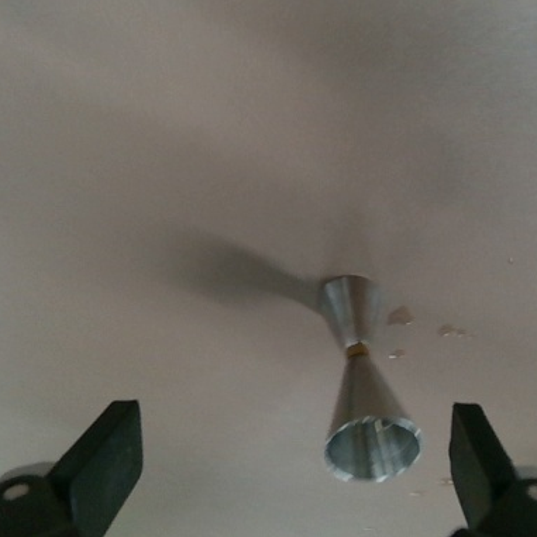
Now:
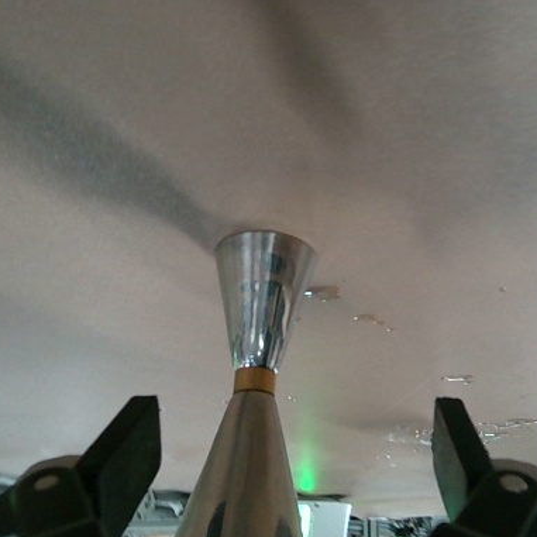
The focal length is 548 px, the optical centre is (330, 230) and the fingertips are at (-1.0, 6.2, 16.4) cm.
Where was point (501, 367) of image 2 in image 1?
out of view
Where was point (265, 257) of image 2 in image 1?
[343, 291]
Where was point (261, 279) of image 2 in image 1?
[344, 302]
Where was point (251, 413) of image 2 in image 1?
[359, 367]
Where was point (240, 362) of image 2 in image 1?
[346, 347]
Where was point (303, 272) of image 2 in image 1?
[371, 294]
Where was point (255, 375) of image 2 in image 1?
[355, 348]
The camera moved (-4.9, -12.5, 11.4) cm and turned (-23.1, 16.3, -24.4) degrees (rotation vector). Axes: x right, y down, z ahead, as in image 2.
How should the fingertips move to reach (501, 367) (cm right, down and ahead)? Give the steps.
In image 1: out of view, so can't triangulate
Depth ~ 34.8 cm
Right of the camera = (x - centre x) * depth / focal length = (501 - 330) * 34.8 / 548 = 10.9 cm
Down from the camera = (y - centre y) * depth / focal length = (367 - 230) * 34.8 / 548 = 8.7 cm
Offset = (right, down, depth) - fingertips = (10.9, 8.7, 34.8) - (-1.0, 6.2, 16.4) = (11.9, 2.5, 18.4) cm
Is that point where the fingertips would close? no
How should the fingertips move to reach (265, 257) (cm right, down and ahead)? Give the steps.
In image 1: (343, 291)
Lens distortion: small
With the camera's turn undone = (343, 291) rotated by (23.1, -16.3, 24.4) degrees = (205, 33)
Disparity in y = 33 - 257 = -224 px
Pixels from centre = 33 - 230 = -197 px
Depth = (focal length * move down - pixels from centre * move ahead) / disparity = (548 * (-12.5) - (-197) * 11.4) / (-224) = (-6850 - (-2245.8)) / (-224) = -4604.2 / (-224) = 20.6 cm
Right of the camera = (x - centre x) * depth / focal length = (265 - 330) * 20.6 / 548 = -2.4 cm
Down from the camera = (y - centre y) * depth / focal length = (257 - 230) * 20.6 / 548 = 1.0 cm
Offset = (right, down, depth) - fingertips = (-2.4, 1.0, 20.6) - (-1.0, 6.2, 16.4) = (-1.4, -5.2, 4.2) cm
Is that point where the fingertips would close? no
